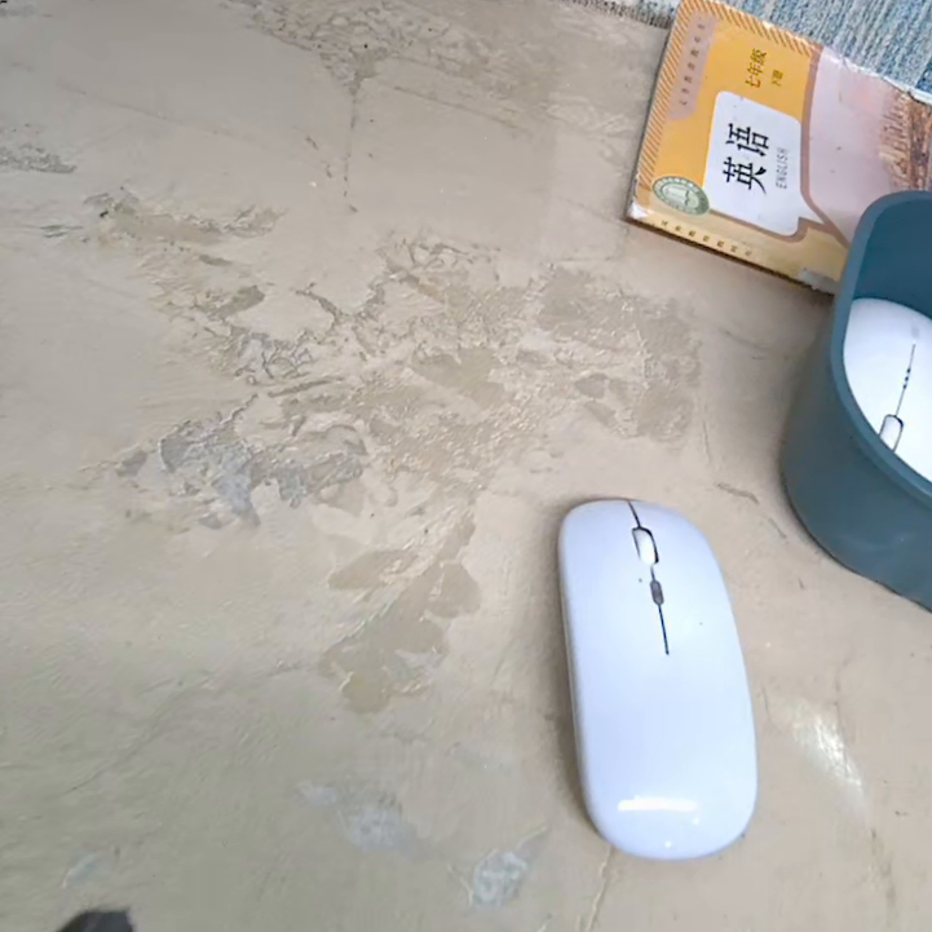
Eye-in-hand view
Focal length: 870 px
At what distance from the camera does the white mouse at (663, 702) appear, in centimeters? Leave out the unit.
25.2
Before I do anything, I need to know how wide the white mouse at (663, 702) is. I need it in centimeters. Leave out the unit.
5.3
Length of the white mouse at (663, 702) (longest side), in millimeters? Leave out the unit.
105
